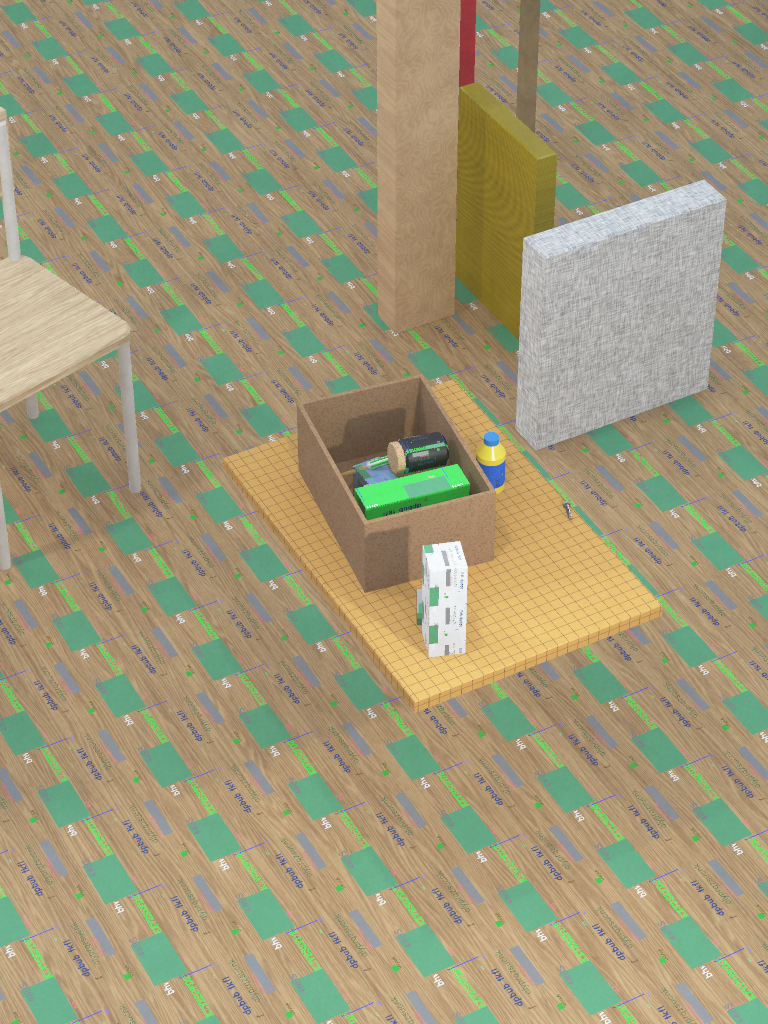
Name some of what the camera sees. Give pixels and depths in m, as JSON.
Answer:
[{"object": "bottle", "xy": [492, 460], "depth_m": 5.002}, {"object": "screwdriver", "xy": [369, 466], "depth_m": 4.980}]

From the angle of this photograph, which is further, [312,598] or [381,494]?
[312,598]

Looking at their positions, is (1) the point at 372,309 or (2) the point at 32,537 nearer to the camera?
(2) the point at 32,537

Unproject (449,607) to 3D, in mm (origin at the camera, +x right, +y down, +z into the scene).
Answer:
(117, 171, 4641)

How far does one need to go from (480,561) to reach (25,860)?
3.621ft

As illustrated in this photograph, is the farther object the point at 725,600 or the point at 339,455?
the point at 725,600

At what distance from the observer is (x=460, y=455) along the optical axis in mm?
4932

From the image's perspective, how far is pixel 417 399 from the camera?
5098mm

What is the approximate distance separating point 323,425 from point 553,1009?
1.199m

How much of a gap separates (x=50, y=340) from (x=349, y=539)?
1138 mm

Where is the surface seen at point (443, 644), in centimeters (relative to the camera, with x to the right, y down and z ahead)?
(10.8, 24.0, 469.9)

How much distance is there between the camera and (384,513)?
4822mm

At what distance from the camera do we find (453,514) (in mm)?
4800

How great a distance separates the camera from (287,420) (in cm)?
620.2

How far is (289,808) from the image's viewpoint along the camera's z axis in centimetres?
525.6

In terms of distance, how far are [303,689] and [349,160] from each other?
2.036 metres

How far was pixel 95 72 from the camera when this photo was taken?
739.7cm

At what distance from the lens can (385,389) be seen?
505.2cm
